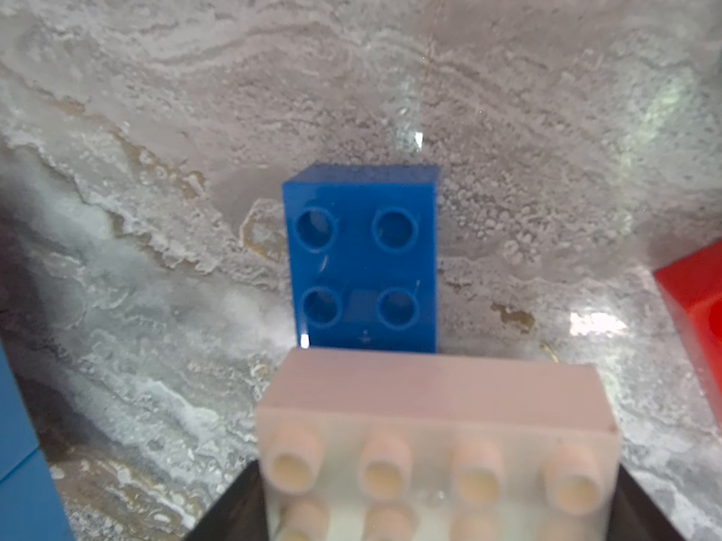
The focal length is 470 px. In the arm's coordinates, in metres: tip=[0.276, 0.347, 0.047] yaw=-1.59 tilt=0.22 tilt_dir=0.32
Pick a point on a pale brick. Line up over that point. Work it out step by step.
Pale brick: at (440, 412)
Spot straight below the gripper: (430, 487)
Offset right in the image ≈ 0.003 m
Offset up in the image ≈ 0.021 m
Image right, in the arm's axes = (cos(yaw), sin(yaw)) = (cos(-1.59), sin(-1.59)) = (-0.019, -1.000)
Image up, in the arm's axes = (-sin(yaw), cos(yaw)) = (1.000, -0.019)
Move = offset right * image right + offset up * image up = 0.003 * (-0.019, -1.000) + 0.021 * (1.000, -0.019) = (0.021, -0.003) m
Target = tip + move = (0.276, 0.347) + (0.021, -0.003) = (0.297, 0.344) m
Length of the move = sqrt(0.021^2 + (-0.003)^2) = 0.021 m
Lined up to begin with (within 0.02 m)? 0.021 >= 0.02, so no
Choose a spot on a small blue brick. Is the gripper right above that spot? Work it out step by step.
Small blue brick: at (363, 258)
Spot straight below the gripper: (430, 487)
Offset right in the image ≈ -0.015 m
Offset up in the image ≈ 0.041 m
Image right, in the arm's axes = (cos(yaw), sin(yaw)) = (cos(-1.59), sin(-1.59)) = (-0.019, -1.000)
Image up, in the arm's axes = (-sin(yaw), cos(yaw)) = (1.000, -0.019)
Move = offset right * image right + offset up * image up = -0.015 * (-0.019, -1.000) + 0.041 * (1.000, -0.019) = (0.041, 0.014) m
Target = tip + move = (0.276, 0.347) + (0.041, 0.014) = (0.317, 0.361) m
Length of the move = sqrt(0.041^2 + 0.014^2) = 0.043 m
Lined up (within 0.02 m)? 0.043 >= 0.02, so no
